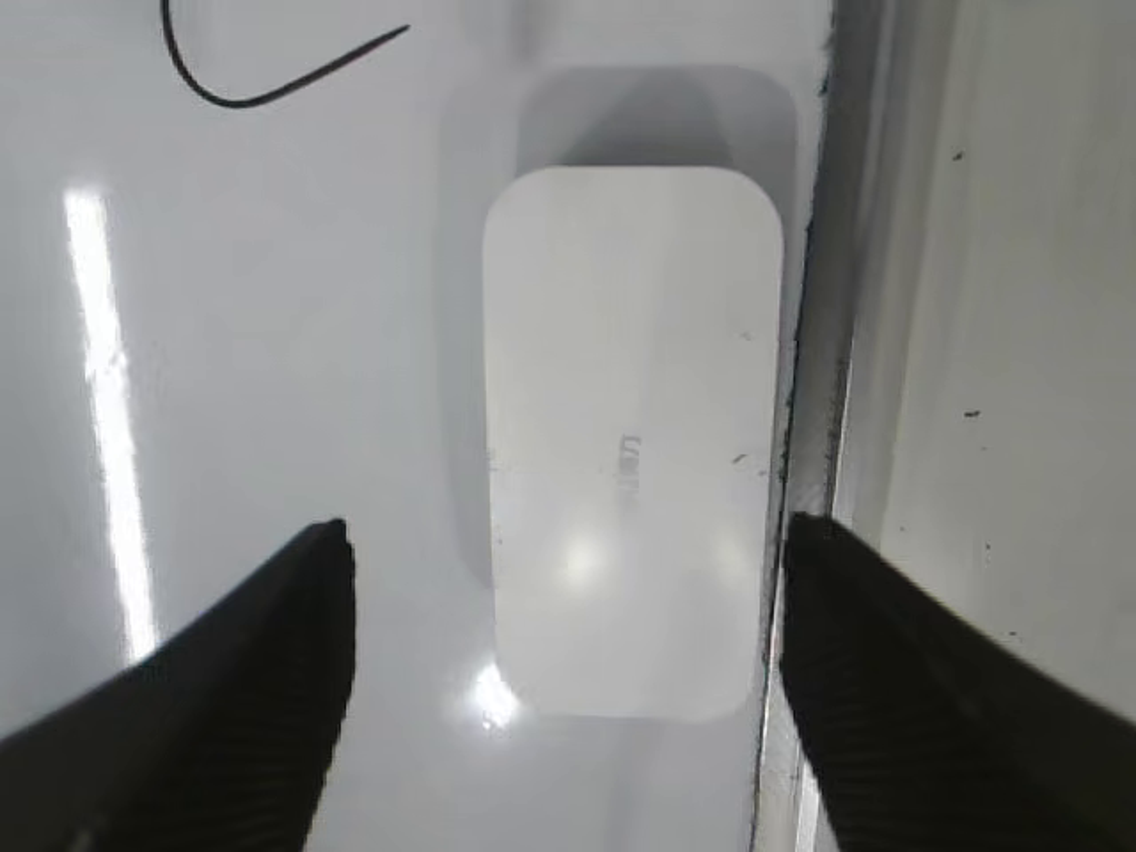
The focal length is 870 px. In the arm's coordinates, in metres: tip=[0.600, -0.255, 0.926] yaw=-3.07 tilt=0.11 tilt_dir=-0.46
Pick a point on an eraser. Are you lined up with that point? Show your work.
Eraser: pixel (634, 435)
Going straight down, the gripper lands at: (590, 391)
Offset right in the picture ≈ 0.010 m
Offset up in the picture ≈ -0.011 m
Picture right, in the arm's axes = (cos(yaw), sin(yaw)) = (cos(-3.07), sin(-3.07)) = (-0.997, -0.072)
Picture up, in the arm's axes = (-sin(yaw), cos(yaw)) = (0.072, -0.997)
Move = offset right * picture right + offset up * picture up = 0.010 * (-0.997, -0.072) + (-0.011) * (0.072, -0.997) = (-0.011, 0.010) m
Target = tip + move = (0.600, -0.255) + (-0.011, 0.010) = (0.589, -0.245) m
Distance to move = sqrt((-0.011)^2 + 0.010^2) = 0.015 m
Lined up (within 0.02 m)? 0.015 < 0.02, so yes
